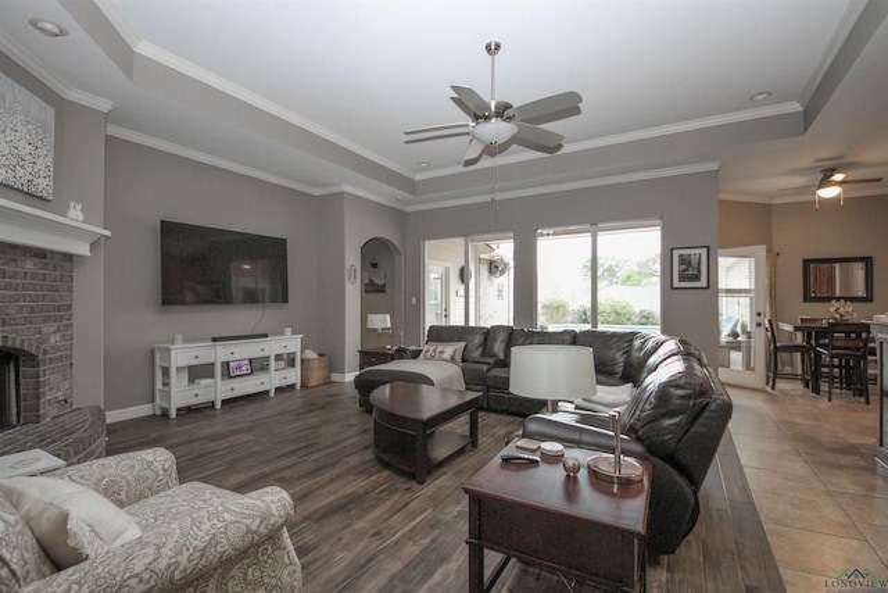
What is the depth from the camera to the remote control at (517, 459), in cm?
175.4
